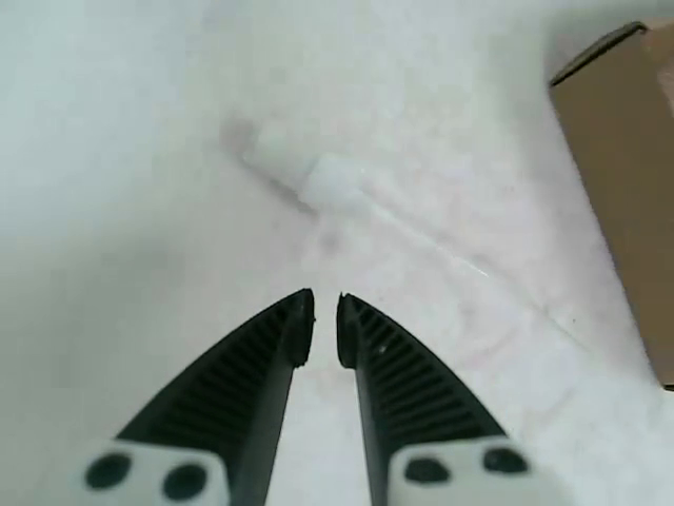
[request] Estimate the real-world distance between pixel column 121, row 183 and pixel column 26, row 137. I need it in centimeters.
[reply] 3
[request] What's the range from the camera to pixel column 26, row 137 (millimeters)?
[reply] 167
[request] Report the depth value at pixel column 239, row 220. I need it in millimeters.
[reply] 186
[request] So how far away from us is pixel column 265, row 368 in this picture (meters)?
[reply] 0.11
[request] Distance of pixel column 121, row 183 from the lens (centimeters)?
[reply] 17
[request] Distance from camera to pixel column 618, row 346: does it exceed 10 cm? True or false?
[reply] True
